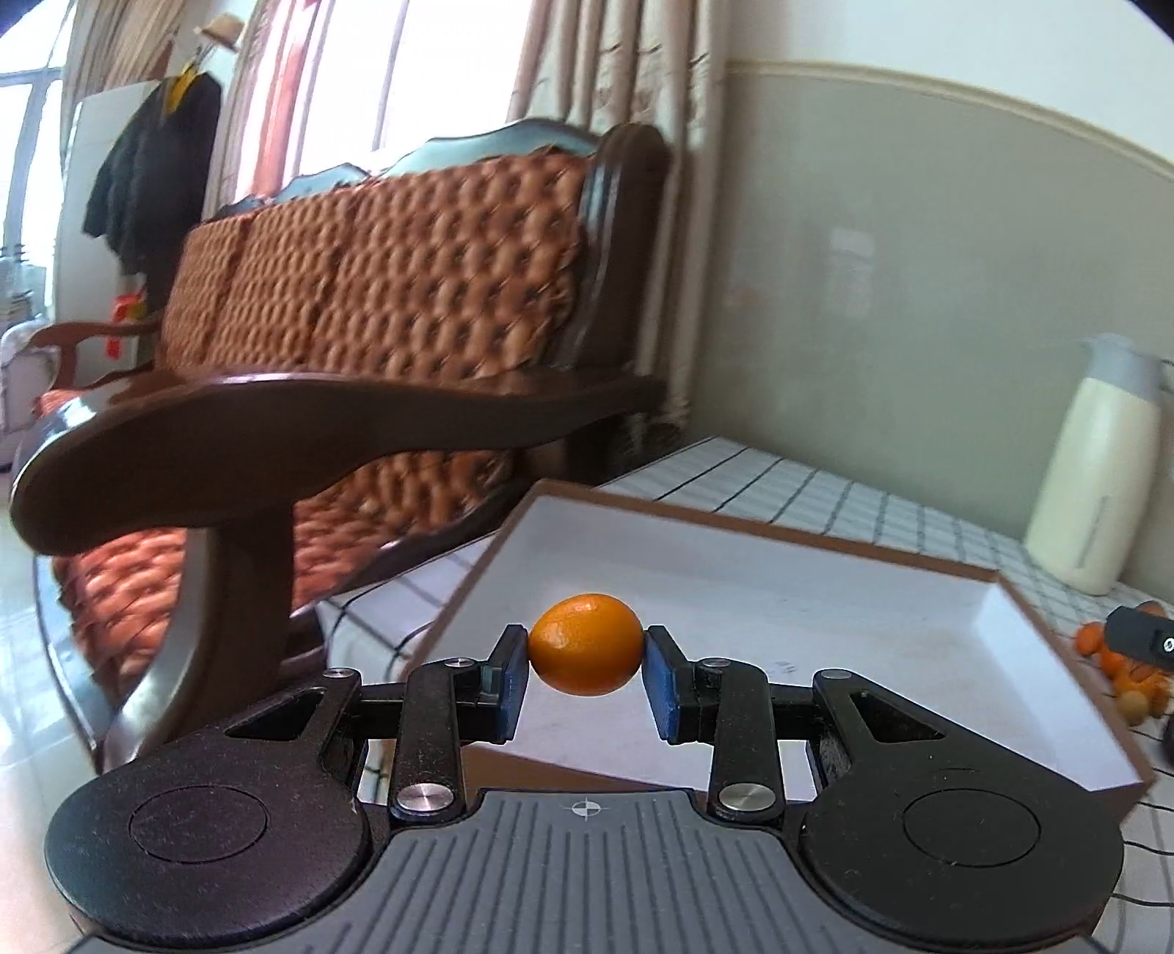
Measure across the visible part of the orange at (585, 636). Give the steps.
Real size: about 2.6 cm
Endpoints: (585, 594), (585, 695)
Apparent size = 695 - 594 = 101 px
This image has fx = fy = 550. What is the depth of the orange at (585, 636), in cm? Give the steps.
Depth = focal length * real size / apparent size = 550 * 2.6 / 101 = 14.2 cm
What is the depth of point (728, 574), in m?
0.33
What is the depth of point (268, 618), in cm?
31.1
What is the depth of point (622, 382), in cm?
58.5
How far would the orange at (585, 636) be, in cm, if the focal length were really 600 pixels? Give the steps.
Depth = focal length * real size / apparent size = 600 * 2.6 / 101 = 15.4 cm
